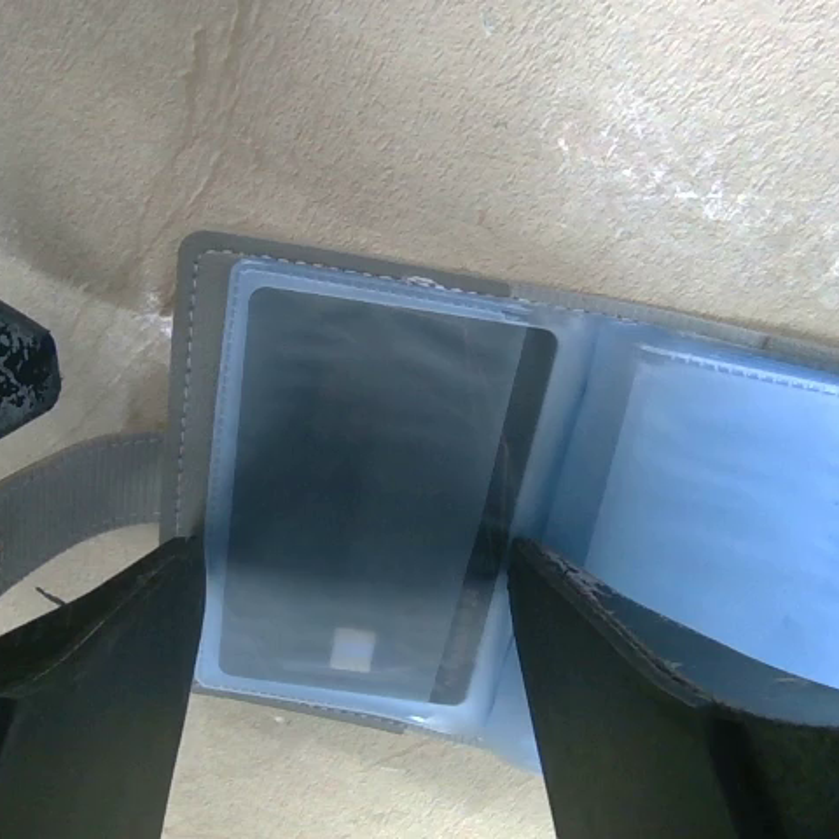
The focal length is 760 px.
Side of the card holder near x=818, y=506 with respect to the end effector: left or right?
right
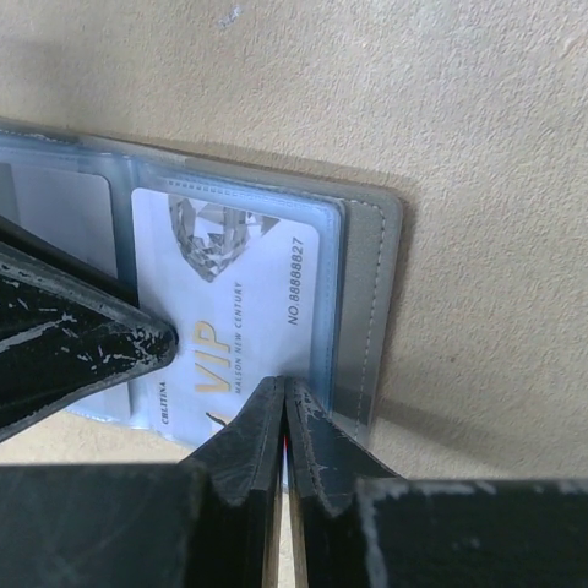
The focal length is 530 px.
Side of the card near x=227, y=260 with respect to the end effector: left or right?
left
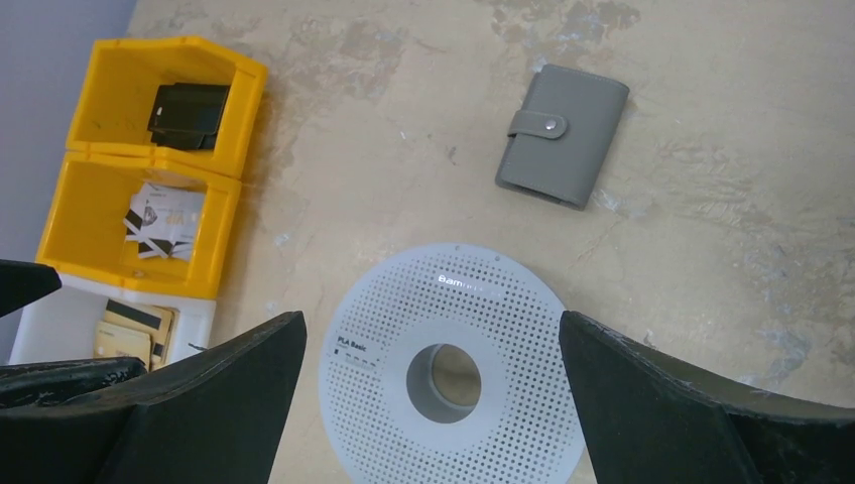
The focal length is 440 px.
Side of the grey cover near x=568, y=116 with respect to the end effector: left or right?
right
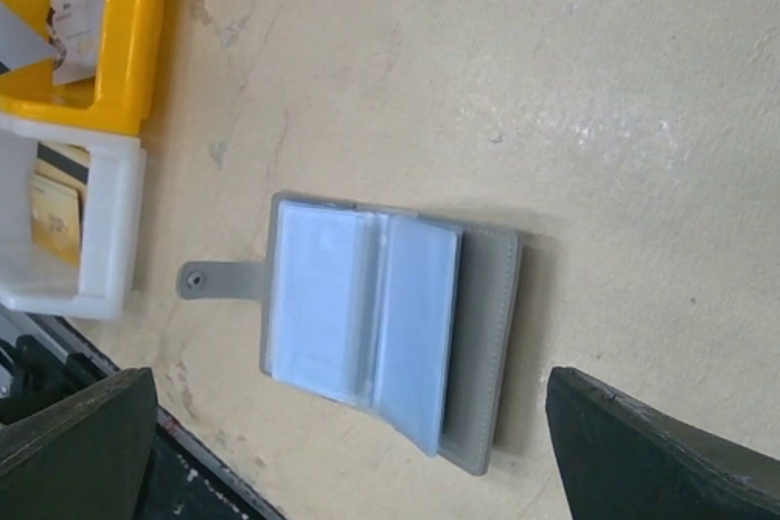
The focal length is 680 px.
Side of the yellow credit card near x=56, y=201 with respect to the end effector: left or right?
left
